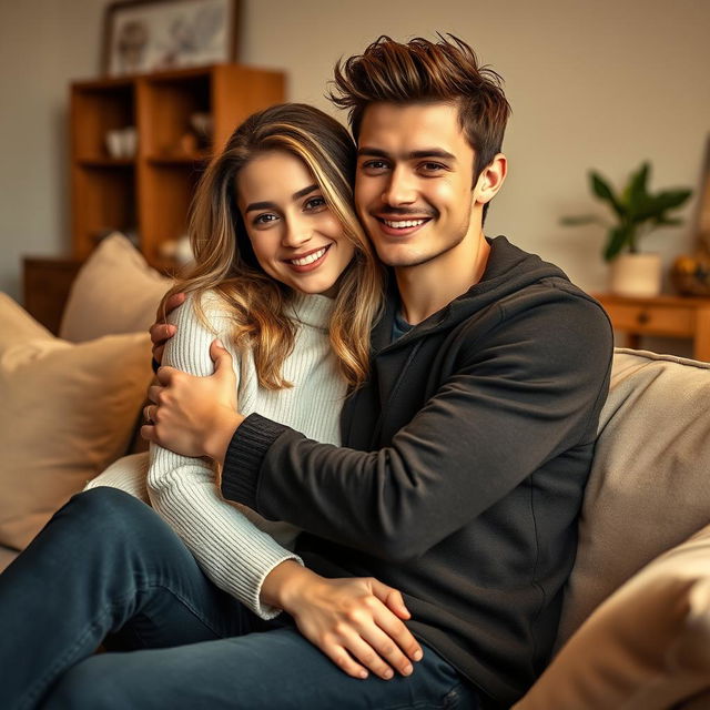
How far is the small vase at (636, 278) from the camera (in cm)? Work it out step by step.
Edges: (609, 275), (662, 275)
Real span ≈ 18.8 cm
Span in pixels = 662 - 609 = 53 px
Focal length ≈ 960 px
Distance from the camera = focal length · real span / span in pixels = 960 · 18.8 / 53 = 340.5 cm
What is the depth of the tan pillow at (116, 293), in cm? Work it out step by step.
Edges: (124, 235), (70, 341)
Real span ≈ 29.9 cm
Span in pixels = √((124 - 70)² + (341 - 235)²) = 119 px
Distance from the camera = focal length · real span / span in pixels = 960 · 29.9 / 119 = 241.2 cm
